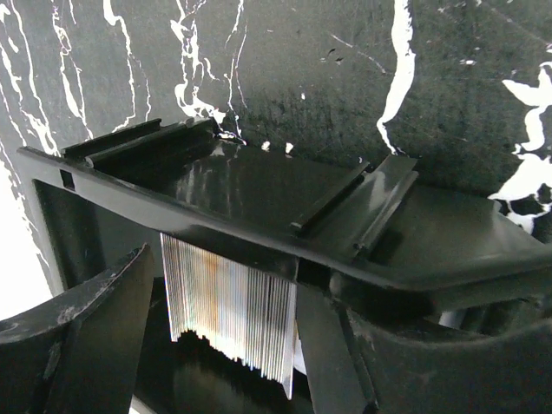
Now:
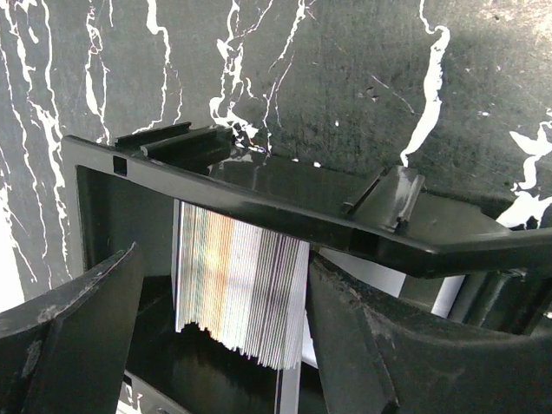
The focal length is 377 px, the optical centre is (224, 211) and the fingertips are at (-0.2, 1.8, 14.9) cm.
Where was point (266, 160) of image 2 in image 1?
[237, 151]
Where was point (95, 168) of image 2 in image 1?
[49, 182]
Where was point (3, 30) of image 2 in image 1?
out of view
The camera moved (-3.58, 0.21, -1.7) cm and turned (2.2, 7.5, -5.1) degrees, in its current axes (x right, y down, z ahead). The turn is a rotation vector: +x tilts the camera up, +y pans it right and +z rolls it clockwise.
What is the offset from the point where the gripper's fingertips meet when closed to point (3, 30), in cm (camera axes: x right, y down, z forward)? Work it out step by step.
In image 1: out of view, so can't triangulate
Depth ≈ 27.4 cm
Right of the camera ≈ -16.4 cm
Down from the camera ≈ -13.4 cm
Offset = (right, down, depth) − fingertips = (-16.4, -13.4, 27.4) − (-0.2, 1.8, 14.9) = (-16.2, -15.2, 12.5) cm
If I closed now, would that point be between the fingertips? no
